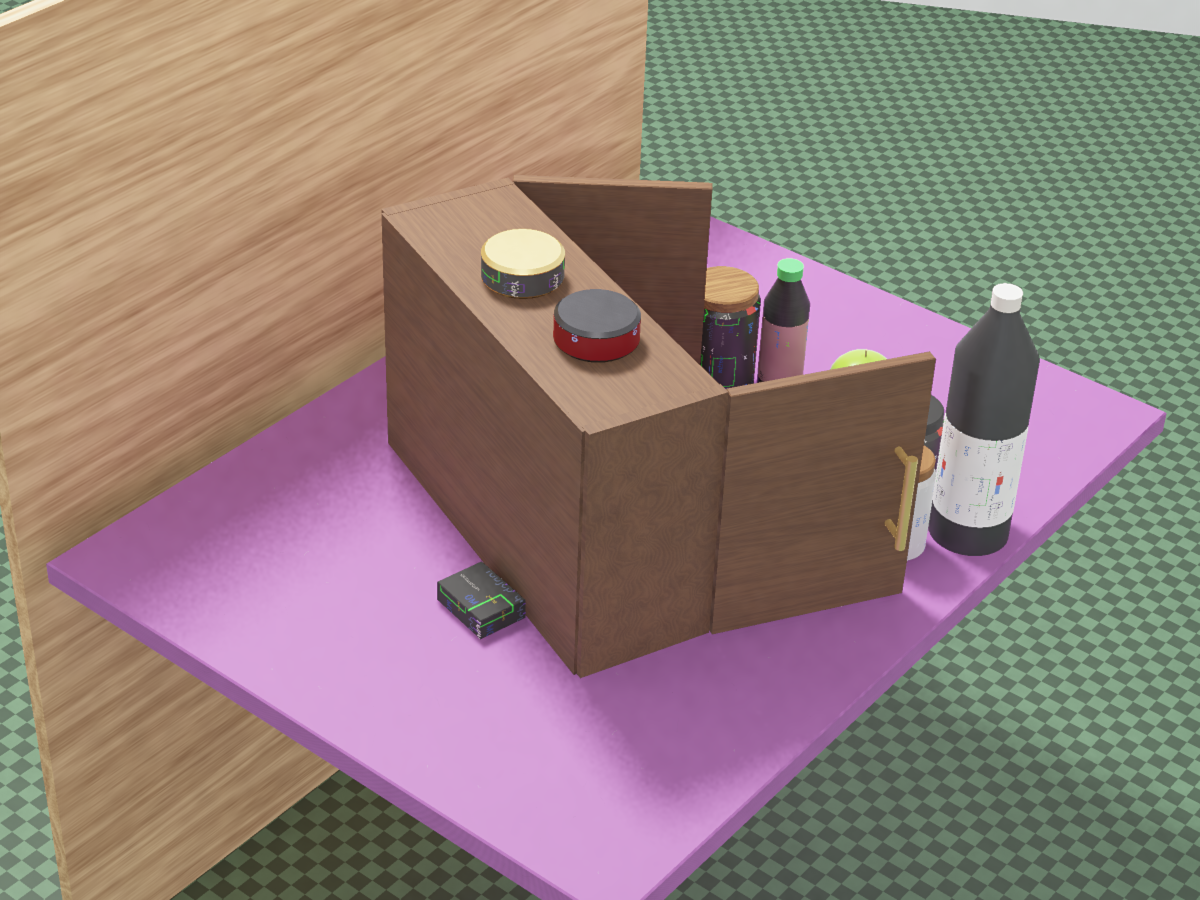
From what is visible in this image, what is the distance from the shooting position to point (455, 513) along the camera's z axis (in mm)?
2466

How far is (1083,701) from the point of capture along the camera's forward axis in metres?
3.252

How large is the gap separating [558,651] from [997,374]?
52.9 centimetres

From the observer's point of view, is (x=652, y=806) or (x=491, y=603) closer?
(x=652, y=806)

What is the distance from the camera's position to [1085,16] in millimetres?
5004

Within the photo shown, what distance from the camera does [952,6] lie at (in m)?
5.050

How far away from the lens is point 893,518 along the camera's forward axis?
7.676 feet

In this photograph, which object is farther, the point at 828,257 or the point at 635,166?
the point at 828,257

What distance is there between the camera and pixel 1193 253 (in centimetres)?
424.7

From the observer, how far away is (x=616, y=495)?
7.127 ft

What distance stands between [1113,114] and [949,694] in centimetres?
184.5

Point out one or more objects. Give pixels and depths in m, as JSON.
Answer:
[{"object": "box", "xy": [481, 600], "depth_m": 2.343}, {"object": "can", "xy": [596, 325], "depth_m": 2.194}]

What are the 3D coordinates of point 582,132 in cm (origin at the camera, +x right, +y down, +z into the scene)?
(-2.3, -40.9, 294.0)

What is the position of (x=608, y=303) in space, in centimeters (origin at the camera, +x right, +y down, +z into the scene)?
(0.8, -14.3, 222.6)

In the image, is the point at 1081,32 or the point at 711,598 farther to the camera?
the point at 1081,32

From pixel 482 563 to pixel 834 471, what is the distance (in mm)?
388

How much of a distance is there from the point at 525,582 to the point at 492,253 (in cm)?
33.8

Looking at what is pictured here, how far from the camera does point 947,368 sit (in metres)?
2.755
